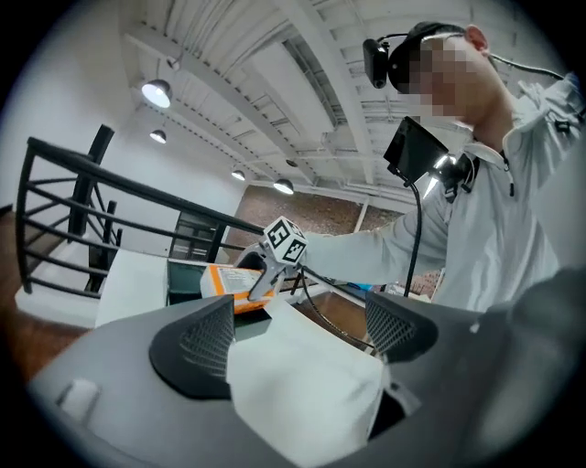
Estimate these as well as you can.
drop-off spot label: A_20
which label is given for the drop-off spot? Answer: the drop-off spot is labelled A_20.
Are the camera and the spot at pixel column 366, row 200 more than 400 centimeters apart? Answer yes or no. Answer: No
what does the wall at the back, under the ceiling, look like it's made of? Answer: brick
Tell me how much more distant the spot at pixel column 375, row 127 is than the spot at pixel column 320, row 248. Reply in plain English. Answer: Estimated 109.8 centimeters.
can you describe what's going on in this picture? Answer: a person in a light zip-up top with a head-mounted camera is leaning over a work area, with another gripper-like tool carrying a black and white marker cube near a white and orange package. the camera's own gripper jaws, with dark ridged pads, frame the bottom of the view. behind them are a black railing, a brick wall and a white ceiling with beams and hanging lamps.
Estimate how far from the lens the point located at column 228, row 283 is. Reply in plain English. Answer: Its depth is about 25.8 centimeters.
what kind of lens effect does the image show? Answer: wide fisheye distortion with dark corners
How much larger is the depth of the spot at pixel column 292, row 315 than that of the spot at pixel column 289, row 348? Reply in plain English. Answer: About 15.3 centimeters further away.
